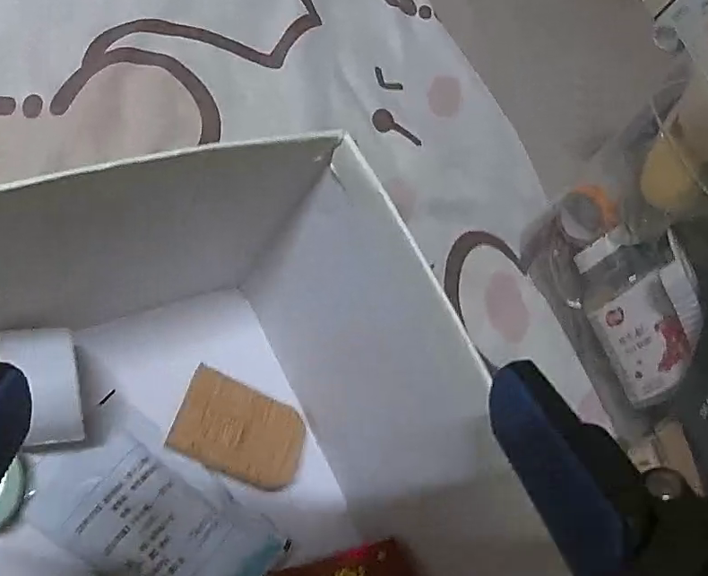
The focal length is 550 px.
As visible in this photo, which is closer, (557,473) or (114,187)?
(557,473)

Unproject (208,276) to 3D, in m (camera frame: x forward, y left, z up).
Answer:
(0.226, 0.061, 0.004)

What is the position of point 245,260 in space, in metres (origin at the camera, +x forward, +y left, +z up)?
(0.227, 0.045, 0.011)

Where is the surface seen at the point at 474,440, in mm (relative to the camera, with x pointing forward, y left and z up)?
(167, -39, -48)

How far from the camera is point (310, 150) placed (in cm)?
16.9

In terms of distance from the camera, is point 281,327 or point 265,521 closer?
point 265,521

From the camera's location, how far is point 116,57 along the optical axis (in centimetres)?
27.1

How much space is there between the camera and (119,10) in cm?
28.5

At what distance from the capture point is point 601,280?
13.44 inches

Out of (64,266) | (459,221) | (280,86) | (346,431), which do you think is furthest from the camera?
(459,221)

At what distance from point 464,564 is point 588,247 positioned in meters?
0.237

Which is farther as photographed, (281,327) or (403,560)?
(281,327)

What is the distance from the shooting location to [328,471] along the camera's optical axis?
24.5cm

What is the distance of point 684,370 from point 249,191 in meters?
0.289

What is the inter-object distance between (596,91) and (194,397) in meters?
0.528

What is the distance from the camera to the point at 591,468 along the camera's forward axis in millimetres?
82

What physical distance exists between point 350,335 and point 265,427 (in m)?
0.058

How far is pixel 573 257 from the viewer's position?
1.182 ft

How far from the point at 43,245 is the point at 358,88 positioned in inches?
10.37

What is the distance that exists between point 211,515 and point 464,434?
3.84 inches

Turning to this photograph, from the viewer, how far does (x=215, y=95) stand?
29.5cm

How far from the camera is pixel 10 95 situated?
0.232 meters

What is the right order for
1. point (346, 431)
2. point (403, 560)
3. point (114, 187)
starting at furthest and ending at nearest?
point (346, 431) > point (403, 560) > point (114, 187)
